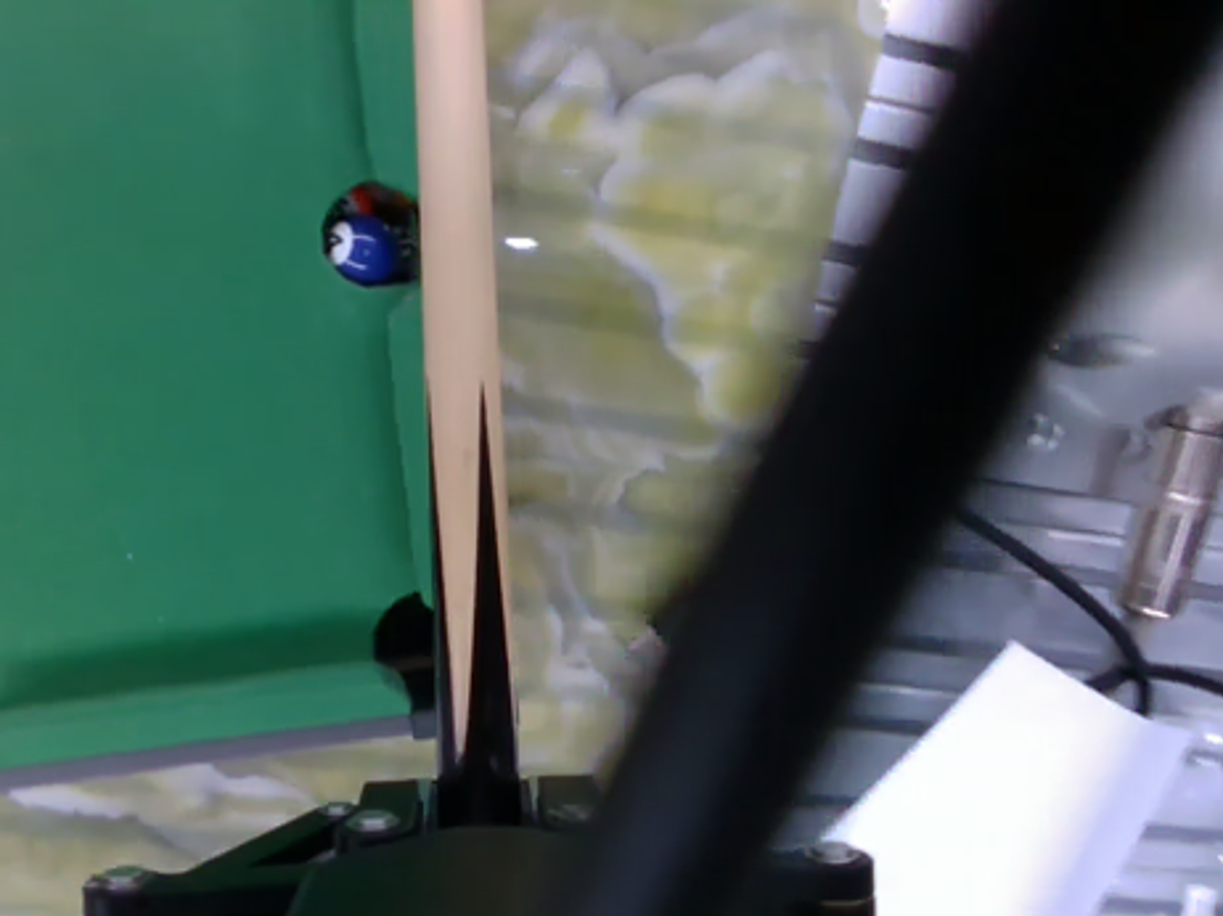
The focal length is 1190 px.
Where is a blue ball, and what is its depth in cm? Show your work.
Location: (361, 242)
Edge pixels: (329, 250), (401, 250)
Size in pixels = 401 - 329 = 72 px
True size ≈ 2.4 cm
Distance = focal length * true size / size in pixels = 1190 * 2.4 / 72 = 39.7 cm
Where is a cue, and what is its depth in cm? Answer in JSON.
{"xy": [456, 186], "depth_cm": 16.5}
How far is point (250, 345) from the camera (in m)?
0.406
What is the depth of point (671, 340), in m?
0.484
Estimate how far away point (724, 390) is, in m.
0.492
